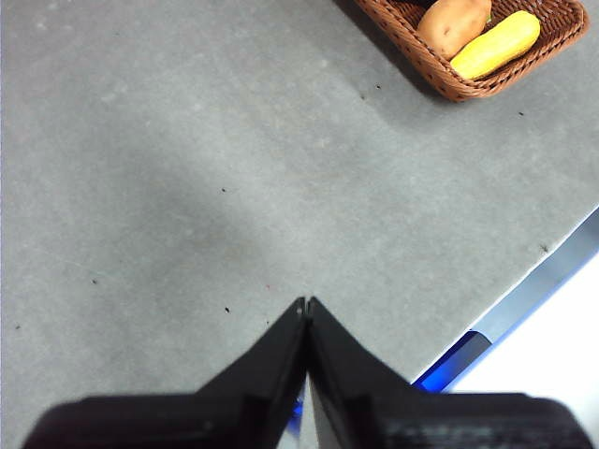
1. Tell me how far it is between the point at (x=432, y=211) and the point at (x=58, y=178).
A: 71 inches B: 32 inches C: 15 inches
C
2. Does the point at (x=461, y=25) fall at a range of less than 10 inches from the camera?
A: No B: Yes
A
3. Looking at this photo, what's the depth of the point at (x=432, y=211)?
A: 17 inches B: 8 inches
A
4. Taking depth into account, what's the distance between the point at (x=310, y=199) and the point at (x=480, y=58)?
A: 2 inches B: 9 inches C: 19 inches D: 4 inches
B
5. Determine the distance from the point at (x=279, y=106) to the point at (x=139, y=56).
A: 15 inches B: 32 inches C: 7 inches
C
